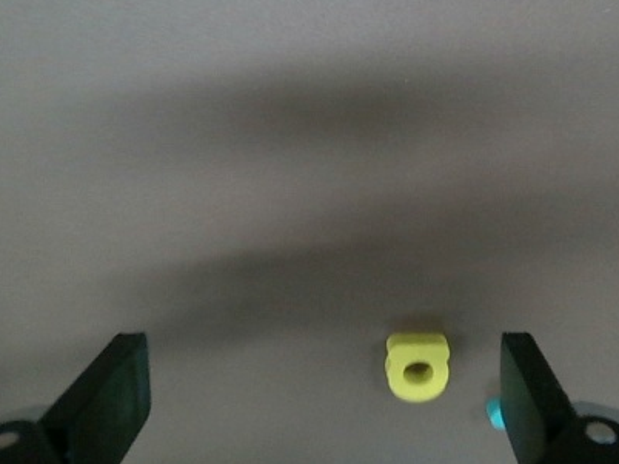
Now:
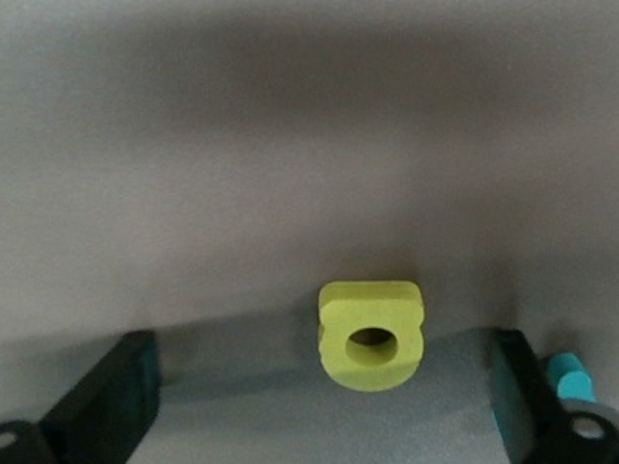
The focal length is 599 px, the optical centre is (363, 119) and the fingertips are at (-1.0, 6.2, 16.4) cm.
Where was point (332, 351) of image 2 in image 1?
[395, 376]
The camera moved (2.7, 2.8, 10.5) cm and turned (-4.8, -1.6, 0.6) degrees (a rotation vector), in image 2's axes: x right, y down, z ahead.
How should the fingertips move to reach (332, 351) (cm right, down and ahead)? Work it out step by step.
In image 1: (395, 376)
Lens distortion: small
With the camera's turn undone = (395, 376) rotated by (4.8, 1.6, -0.6) degrees = (413, 319)
Shift in x = 413 - 332 = 81 px
Pixels from centre = 413 - 363 = 50 px
Depth = (focal length * move right - pixels from centre * move ahead) / shift = (599 * 2.7 - 50 * 10.5) / 81 = (1617.3 - 525) / 81 = 1092.3 / 81 = 13.5 cm
Right of the camera = (x - centre x) * depth / focal length = (332 - 363) * 13.5 / 599 = -0.7 cm
Down from the camera = (y - centre y) * depth / focal length = (351 - 119) * 13.5 / 599 = 5.2 cm
Offset = (right, down, depth) - fingertips = (-0.7, 5.2, 13.5) - (-1.0, 6.2, 16.4) = (0.3, -1.0, -2.9) cm
Between the fingers? maybe
